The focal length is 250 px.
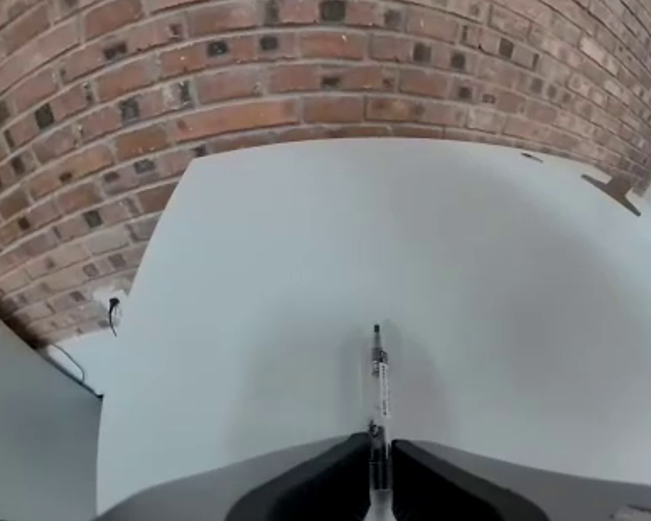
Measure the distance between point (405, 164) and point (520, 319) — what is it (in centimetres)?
31.2

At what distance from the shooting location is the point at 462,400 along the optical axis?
0.384ft

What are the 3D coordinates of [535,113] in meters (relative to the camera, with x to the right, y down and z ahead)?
(0.531, -0.433, 0.523)

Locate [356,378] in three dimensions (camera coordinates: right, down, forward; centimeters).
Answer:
(1.6, 6.7, 13.4)

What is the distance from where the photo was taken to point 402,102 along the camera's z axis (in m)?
0.495

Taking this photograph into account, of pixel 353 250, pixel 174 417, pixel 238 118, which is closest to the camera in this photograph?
pixel 174 417

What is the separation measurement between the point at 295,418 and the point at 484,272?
194 mm

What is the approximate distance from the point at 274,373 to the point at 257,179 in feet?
0.930

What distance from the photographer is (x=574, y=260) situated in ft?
0.702

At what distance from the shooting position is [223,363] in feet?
0.482

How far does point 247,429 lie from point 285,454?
25 mm

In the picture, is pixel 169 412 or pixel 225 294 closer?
pixel 169 412

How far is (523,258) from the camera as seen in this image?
0.214 metres

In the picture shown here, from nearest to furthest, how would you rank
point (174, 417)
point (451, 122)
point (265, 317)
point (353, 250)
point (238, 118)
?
point (174, 417), point (265, 317), point (353, 250), point (238, 118), point (451, 122)

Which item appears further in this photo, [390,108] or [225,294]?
[390,108]

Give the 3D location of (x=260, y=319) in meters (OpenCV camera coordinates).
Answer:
(-0.045, 0.039, 0.172)

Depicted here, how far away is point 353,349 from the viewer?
5.90 inches

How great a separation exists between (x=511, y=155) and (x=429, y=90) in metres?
0.245

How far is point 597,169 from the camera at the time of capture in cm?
60.8

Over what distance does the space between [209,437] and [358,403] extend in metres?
0.083

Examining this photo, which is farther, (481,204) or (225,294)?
(481,204)

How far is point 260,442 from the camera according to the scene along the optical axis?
11.0 cm

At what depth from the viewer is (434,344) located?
148 mm
